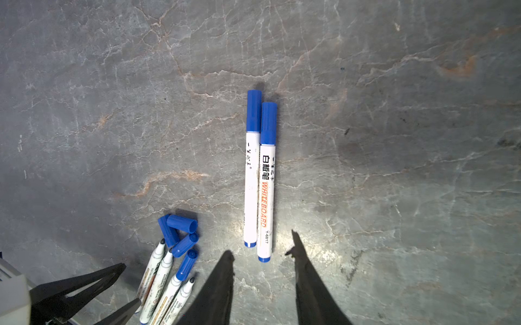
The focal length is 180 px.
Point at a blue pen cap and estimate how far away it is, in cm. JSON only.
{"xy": [188, 261], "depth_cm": 20.4}
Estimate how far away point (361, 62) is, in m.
0.138
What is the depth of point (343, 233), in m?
0.154
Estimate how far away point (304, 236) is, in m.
0.167
